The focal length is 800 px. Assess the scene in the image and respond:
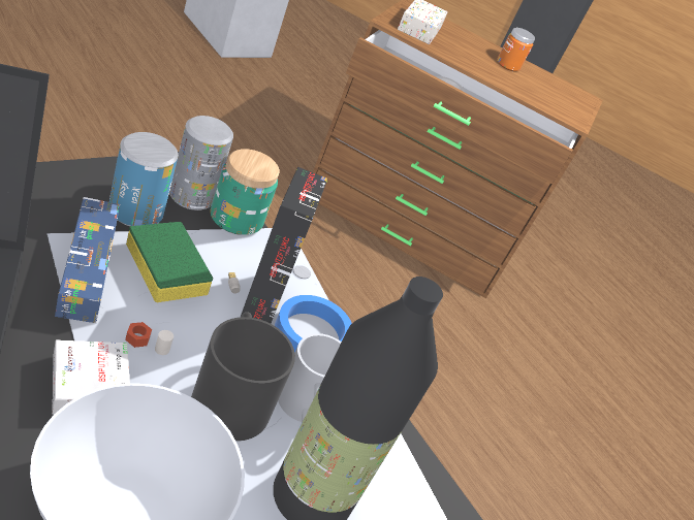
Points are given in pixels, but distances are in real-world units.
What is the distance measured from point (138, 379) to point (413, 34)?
165.9 centimetres

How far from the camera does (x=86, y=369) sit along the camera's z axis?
840mm

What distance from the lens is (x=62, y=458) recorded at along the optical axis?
0.753m

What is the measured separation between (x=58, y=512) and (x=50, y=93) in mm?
2169

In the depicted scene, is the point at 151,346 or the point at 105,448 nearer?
the point at 105,448

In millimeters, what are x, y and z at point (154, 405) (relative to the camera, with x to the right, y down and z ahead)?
(-195, 148, 807)

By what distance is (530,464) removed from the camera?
2101mm

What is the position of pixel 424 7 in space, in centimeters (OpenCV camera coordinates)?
(22.8, -73.9, 234.4)

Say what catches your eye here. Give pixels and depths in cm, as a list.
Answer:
- bottle [360, 407]: 69.7 cm
- box [88, 261]: 94.0 cm
- mug [250, 360]: 91.2 cm
- can [143, 177]: 101.6 cm

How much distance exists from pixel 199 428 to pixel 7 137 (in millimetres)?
405

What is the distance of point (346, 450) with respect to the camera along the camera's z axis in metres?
0.732

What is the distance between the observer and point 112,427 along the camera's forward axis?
0.797 m

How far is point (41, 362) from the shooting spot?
86.2 centimetres

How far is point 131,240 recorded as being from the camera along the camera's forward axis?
3.344 feet

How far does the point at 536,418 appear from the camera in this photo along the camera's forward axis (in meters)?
2.241

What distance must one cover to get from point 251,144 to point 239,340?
6.469ft

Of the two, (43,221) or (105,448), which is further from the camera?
(43,221)
